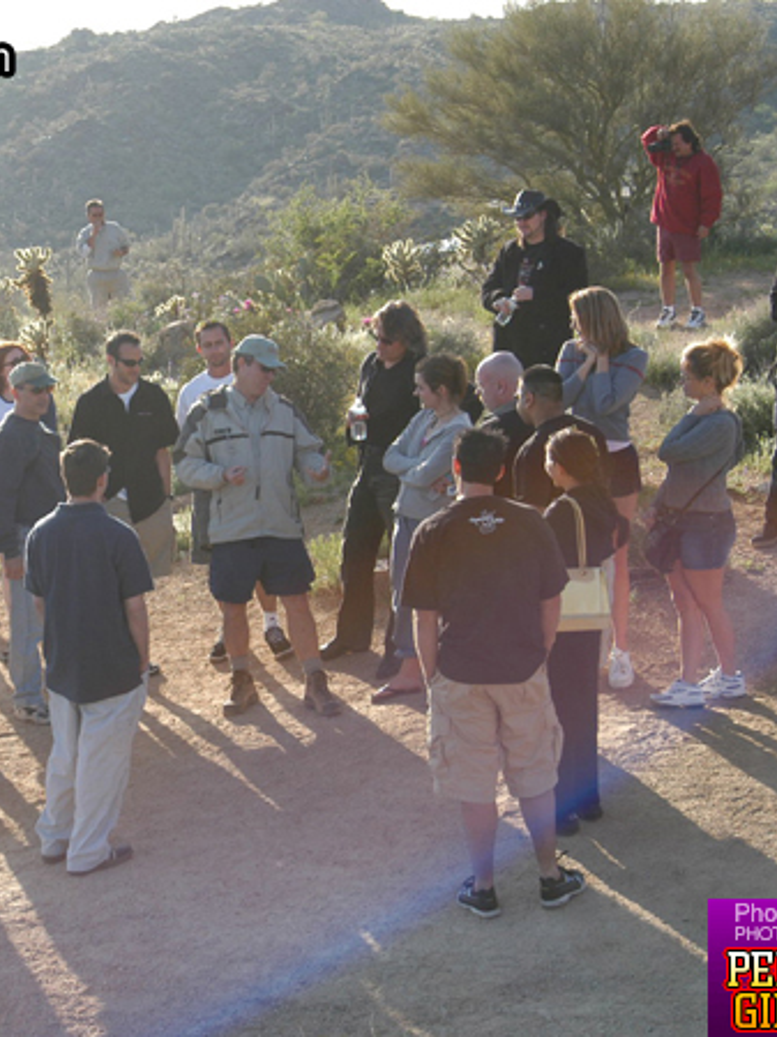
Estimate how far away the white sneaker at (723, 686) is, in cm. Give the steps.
Edge pixels: (699, 684), (746, 684)
True size across the line of sight ≈ 21.5 cm
Size in pixels = 746 - 699 = 47 px
Focal length ≈ 2470 px
Depth = focal length × true size / size in pixels = 2470 × 21.5 / 47 = 1129.9 cm
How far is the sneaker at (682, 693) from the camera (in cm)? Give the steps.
Edge pixels: (650, 698), (706, 698)
True size across the line of sight ≈ 25.6 cm
Size in pixels = 706 - 650 = 56 px
Depth = focal length × true size / size in pixels = 2470 × 25.6 / 56 = 1129.1 cm
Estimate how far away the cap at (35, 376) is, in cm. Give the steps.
Edge pixels: (8, 379), (55, 378)
True size across the line of sight ≈ 23.5 cm
Size in pixels = √((55 - 8)² + (379 - 378)²) = 47 px
Depth = focal length × true size / size in pixels = 2470 × 23.5 / 47 = 1235.0 cm
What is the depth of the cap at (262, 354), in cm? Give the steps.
Edge pixels: (234, 349), (284, 366)
True size across the line of sight ≈ 25.3 cm
Size in pixels = √((284 - 234)² + (366 - 349)²) = 53 px
Depth = focal length × true size / size in pixels = 2470 × 25.3 / 53 = 1179.1 cm
